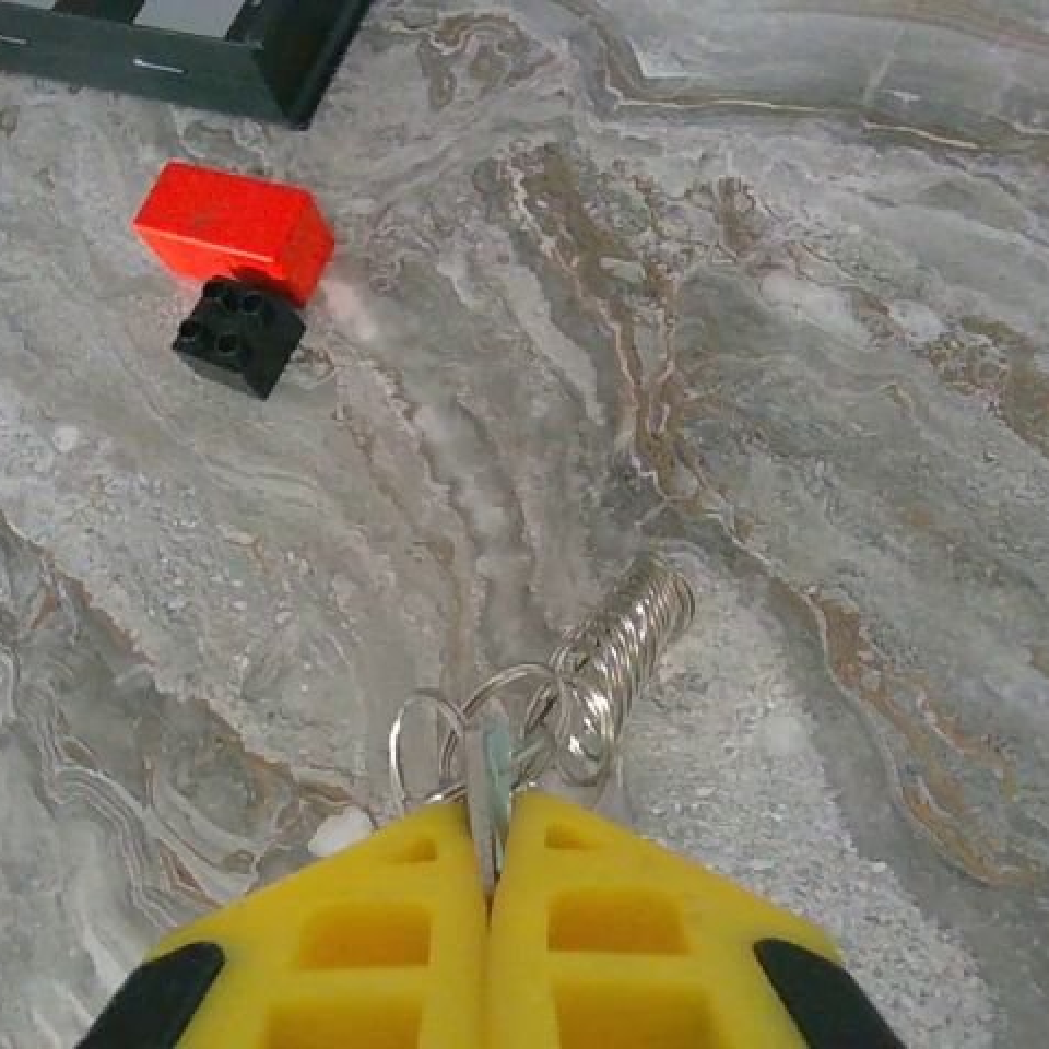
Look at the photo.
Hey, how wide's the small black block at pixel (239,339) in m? 0.036 meters
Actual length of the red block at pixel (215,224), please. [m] 0.067 meters
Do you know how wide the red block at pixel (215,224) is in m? 0.033 meters
